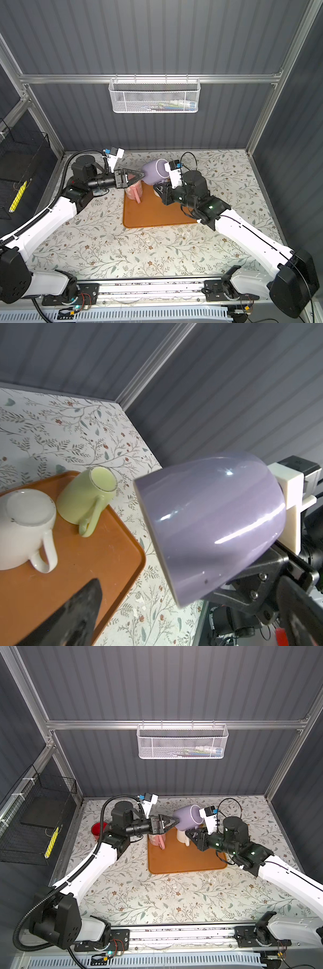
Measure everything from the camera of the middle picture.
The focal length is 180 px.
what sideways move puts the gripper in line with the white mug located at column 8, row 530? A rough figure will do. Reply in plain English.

Relative to the jaws, the side-to-side position of the white mug located at column 8, row 530 is 210 millimeters left.

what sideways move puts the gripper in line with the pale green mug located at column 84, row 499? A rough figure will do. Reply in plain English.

Relative to the jaws, the side-to-side position of the pale green mug located at column 84, row 499 is 189 millimeters left.

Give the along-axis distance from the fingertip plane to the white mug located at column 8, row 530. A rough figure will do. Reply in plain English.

In the gripper's forward direction, the gap from the tips to the white mug located at column 8, row 530 measures 103 millimeters.

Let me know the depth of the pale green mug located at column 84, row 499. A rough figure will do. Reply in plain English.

The pale green mug located at column 84, row 499 appears at a camera distance of 328 millimeters.

